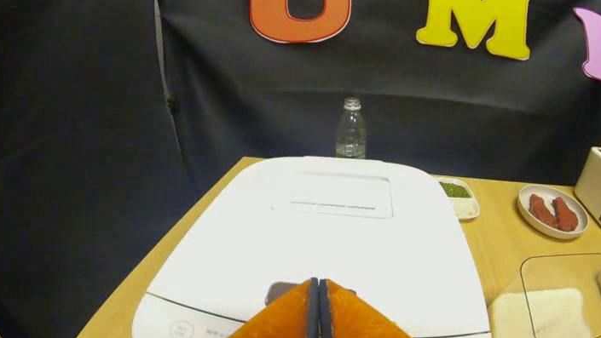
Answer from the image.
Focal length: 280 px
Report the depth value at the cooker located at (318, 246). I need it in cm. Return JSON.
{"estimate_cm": 19.5}
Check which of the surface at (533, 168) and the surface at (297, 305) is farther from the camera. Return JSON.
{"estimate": "surface at (533, 168)"}
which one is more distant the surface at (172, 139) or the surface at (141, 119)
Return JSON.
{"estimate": "surface at (172, 139)"}
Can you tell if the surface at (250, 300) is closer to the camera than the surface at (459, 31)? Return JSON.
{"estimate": true}
